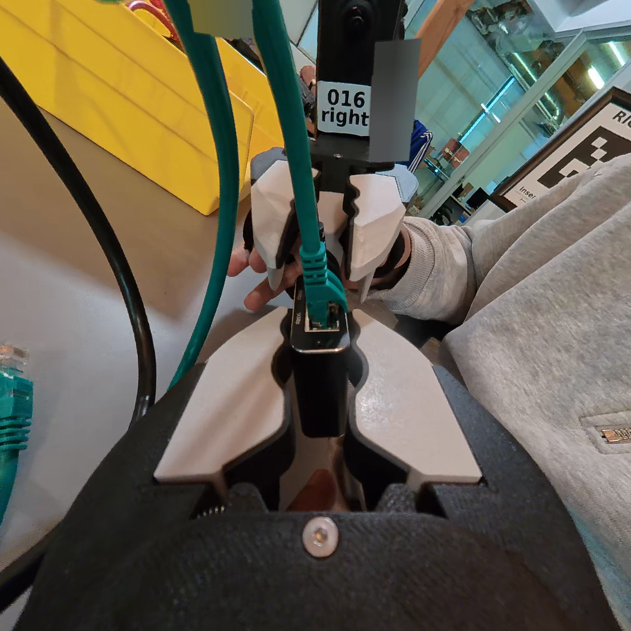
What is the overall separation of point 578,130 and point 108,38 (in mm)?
893

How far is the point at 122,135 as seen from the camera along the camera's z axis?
0.856 ft

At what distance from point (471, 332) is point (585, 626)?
0.856ft

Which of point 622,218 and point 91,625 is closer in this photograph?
point 91,625

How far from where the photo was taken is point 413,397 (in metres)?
0.079

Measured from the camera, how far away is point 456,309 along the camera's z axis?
337 millimetres

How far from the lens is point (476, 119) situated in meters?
4.972

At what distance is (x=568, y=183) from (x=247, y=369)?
15.00 inches

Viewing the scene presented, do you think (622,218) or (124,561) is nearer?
(124,561)

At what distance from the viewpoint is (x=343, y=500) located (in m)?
0.173

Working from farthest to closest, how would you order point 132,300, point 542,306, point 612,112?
point 612,112
point 542,306
point 132,300

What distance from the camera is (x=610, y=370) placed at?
0.615 ft

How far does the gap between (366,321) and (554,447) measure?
17.6 cm

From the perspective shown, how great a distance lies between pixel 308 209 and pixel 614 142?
90.5 cm

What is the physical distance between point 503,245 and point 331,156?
0.233 meters

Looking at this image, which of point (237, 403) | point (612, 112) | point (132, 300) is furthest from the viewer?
point (612, 112)

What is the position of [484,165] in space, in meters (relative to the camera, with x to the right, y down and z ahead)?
(2.151, -1.881, 3.850)

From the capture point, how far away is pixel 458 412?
7.5 centimetres

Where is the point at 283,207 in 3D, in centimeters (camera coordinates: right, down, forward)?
(-1.3, -4.5, 13.1)

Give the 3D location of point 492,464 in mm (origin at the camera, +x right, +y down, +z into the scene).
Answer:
(38, 33, 62)

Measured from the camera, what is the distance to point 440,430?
70 mm

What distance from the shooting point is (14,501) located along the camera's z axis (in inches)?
4.07

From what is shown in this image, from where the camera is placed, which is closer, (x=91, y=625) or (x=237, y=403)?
(x=91, y=625)
